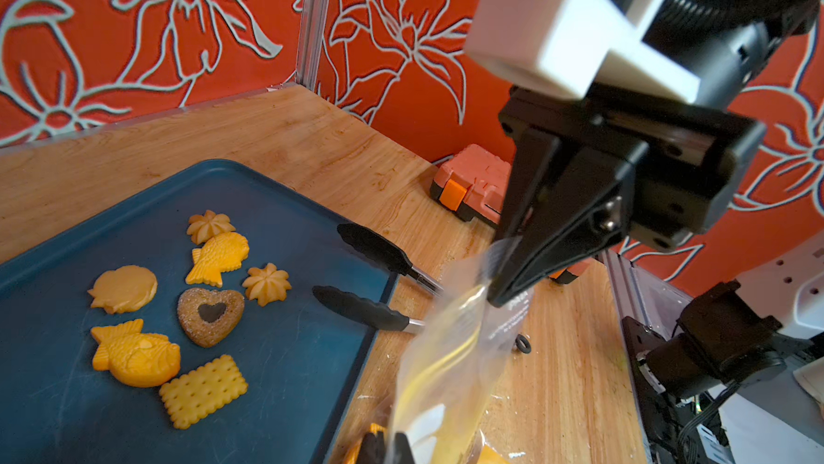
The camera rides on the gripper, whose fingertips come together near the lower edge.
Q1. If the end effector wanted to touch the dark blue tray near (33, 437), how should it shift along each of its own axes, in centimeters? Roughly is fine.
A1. left by 21, then down by 7, then forward by 6

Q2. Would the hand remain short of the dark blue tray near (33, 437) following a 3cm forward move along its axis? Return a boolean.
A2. True

